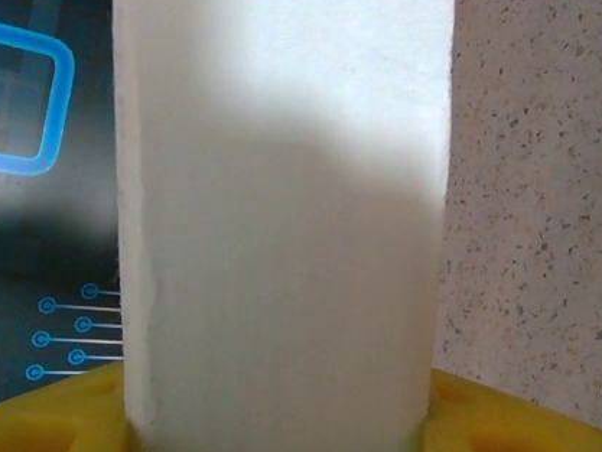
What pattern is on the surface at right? It is pale and covered in small dark speckles.
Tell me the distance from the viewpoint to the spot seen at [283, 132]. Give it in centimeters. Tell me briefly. About 6.4 cm from the camera.
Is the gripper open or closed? Open, fingers apart
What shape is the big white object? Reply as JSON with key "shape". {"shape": "rectangular"}
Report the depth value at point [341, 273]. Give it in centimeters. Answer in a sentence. I'd say 6.8 cm.
